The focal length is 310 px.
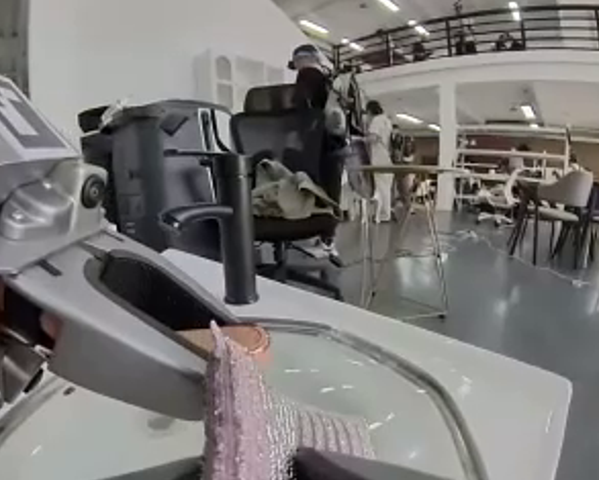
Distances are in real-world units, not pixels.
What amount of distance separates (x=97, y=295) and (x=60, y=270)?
0.020m

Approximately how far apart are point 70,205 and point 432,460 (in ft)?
0.783

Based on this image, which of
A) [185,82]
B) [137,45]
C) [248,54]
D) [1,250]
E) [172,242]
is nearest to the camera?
[1,250]

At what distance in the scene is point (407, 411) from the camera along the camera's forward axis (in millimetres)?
185

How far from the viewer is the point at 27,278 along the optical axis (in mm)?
92

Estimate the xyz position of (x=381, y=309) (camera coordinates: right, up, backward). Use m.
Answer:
(0.403, -0.331, -1.460)

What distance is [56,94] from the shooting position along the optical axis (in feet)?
4.397

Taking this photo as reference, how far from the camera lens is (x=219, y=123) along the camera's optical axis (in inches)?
65.53

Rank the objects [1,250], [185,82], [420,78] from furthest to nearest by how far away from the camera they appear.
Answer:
[420,78], [185,82], [1,250]

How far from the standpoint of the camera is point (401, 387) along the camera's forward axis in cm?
20.9

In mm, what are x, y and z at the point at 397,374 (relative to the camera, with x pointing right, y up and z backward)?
(79, -103, -222)

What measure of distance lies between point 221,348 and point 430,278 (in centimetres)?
200.0

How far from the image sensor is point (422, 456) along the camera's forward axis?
0.488ft

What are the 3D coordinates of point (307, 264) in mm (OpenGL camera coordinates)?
(49, -142, -1807)

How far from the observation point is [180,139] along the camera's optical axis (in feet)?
4.825

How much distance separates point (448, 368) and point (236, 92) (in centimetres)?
324.9

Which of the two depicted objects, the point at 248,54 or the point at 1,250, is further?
the point at 248,54

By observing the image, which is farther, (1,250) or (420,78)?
(420,78)

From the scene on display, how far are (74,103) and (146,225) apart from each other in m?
0.828

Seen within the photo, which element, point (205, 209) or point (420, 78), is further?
point (420, 78)

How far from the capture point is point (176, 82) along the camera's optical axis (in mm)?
2672

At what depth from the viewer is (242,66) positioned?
9.797 ft

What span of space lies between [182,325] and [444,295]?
144.0cm
